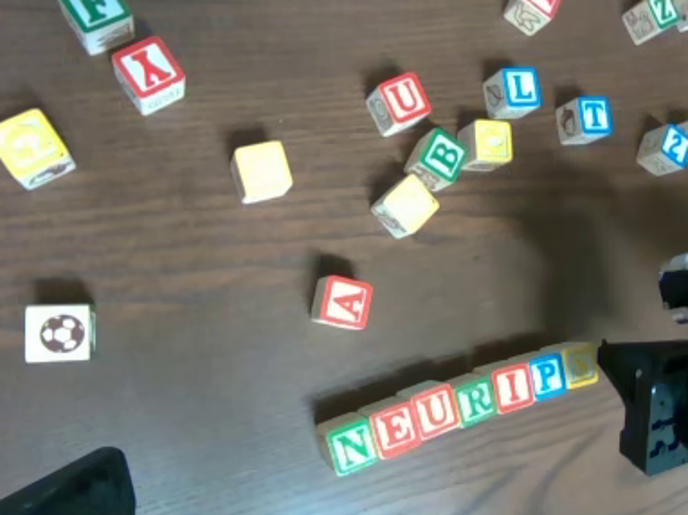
<question>Does the blue-faced cube at column 584, row 119 lie left or right of the jaws?</question>
<answer>In this image, the blue-faced cube at column 584, row 119 sits on the gripper's right.</answer>
<question>How far does the arm still need to advance before the fingertips are even with the yellow cube at column 29, row 146? Give it in millimeters.</question>
<answer>To be level with the yellow cube at column 29, row 146, the gripper must still advance 244 mm.</answer>
<question>If I wanted my jaws lined up with the yellow cube at column 29, row 146, how far would I slide sideways? Give it in millimeters.</question>
<answer>Seen from the wrist camera, the yellow cube at column 29, row 146 is offset from the fingertips by 208 mm to the left.</answer>
<question>What is the forward (approach-axis) distance from the jaw tips to the blue-faced cube at column 584, row 119? Give it in millimeters.</question>
<answer>The blue-faced cube at column 584, row 119 lies ahead of the gripper tips, along the gripper axis, by 397 mm.</answer>
